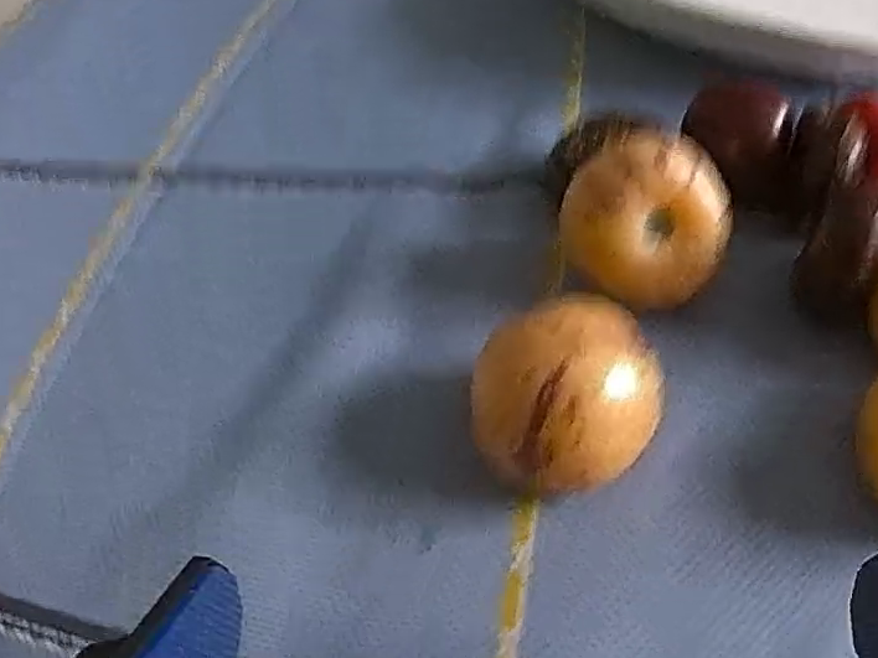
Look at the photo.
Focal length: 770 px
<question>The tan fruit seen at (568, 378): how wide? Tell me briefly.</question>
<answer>Something like 44 mm.</answer>
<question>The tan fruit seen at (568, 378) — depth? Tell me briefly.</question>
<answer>Close to 159 mm.</answer>
